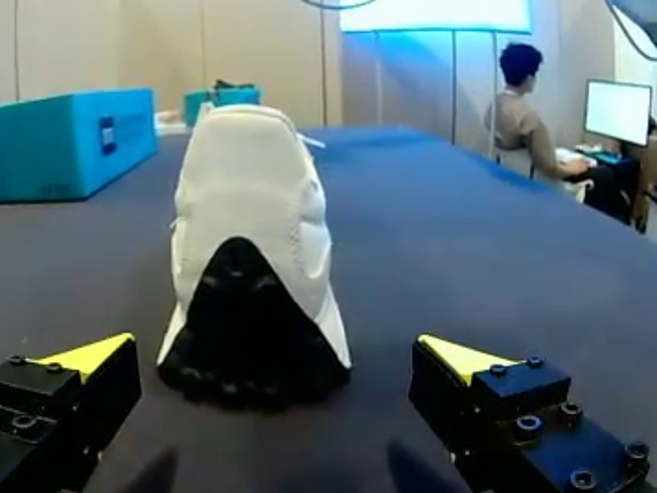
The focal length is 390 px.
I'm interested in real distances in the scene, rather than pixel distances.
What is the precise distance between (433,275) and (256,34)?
2.322 m

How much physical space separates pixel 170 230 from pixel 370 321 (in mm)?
219

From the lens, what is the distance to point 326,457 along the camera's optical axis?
5.43 inches

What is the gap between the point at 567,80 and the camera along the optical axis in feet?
6.750

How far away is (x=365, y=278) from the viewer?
27.3 centimetres

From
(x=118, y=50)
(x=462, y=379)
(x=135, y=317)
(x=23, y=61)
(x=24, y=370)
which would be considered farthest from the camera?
(x=118, y=50)

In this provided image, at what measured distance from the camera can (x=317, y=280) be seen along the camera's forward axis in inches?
6.18

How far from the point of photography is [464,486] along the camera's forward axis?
12.1 centimetres

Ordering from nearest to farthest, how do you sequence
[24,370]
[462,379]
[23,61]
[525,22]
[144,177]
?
[24,370], [462,379], [144,177], [525,22], [23,61]

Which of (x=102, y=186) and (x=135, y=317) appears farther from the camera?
(x=102, y=186)

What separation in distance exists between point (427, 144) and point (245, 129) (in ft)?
2.460

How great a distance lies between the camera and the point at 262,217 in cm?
13.3

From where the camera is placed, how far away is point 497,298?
244 millimetres

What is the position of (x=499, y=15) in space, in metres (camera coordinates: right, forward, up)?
(0.875, 1.516, 1.068)

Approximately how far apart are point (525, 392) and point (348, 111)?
2.353 m

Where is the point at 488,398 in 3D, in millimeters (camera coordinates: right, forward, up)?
(34, 73, -32)

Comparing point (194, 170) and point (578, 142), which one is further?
point (578, 142)

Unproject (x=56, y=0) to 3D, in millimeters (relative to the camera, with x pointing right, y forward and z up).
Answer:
(-1742, 1683, 1561)

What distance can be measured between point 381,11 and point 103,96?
5.947 feet

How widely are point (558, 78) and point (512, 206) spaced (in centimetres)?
232.7

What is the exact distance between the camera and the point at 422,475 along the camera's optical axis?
12.8cm

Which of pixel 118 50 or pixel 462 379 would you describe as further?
pixel 118 50

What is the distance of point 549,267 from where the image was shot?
281 millimetres
